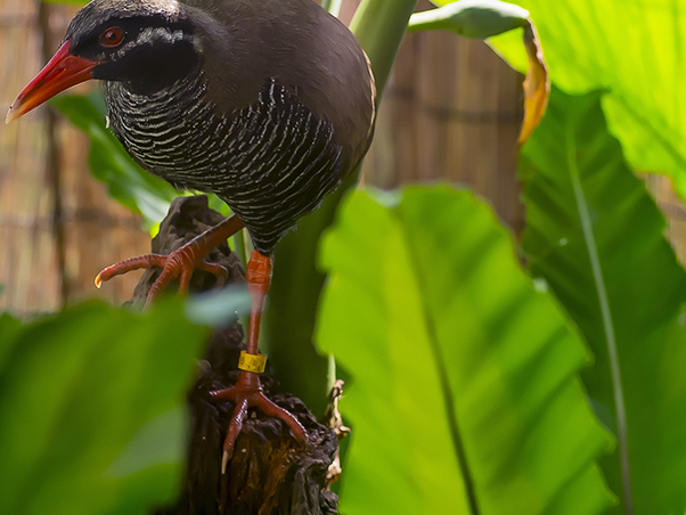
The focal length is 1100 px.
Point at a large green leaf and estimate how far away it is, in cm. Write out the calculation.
Pixel: (116, 161)
Edges: (66, 95), (161, 219)
Apparent size = √((161 - 66)² + (219 - 95)²) = 156 px
Physical size ≈ 9.1 cm
Depth = focal length · physical size / apparent size = 1100 · 9.1 / 156 = 64.2 cm
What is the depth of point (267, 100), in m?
0.404
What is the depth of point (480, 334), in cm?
25.1
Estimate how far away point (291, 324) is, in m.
0.467
